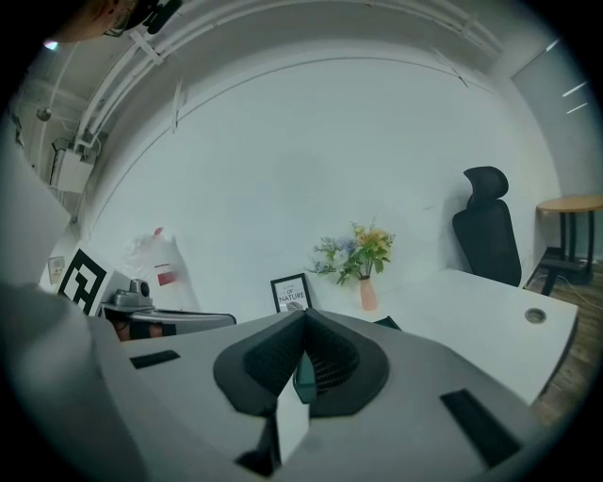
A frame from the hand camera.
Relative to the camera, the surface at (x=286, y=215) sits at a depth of 58 cm.
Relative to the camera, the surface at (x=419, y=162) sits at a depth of 51 cm.
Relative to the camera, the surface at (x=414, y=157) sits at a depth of 51 cm.
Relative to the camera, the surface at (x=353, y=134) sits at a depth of 54 cm.
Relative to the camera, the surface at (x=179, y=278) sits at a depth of 66 cm.
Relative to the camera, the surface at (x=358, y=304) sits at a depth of 55 cm.
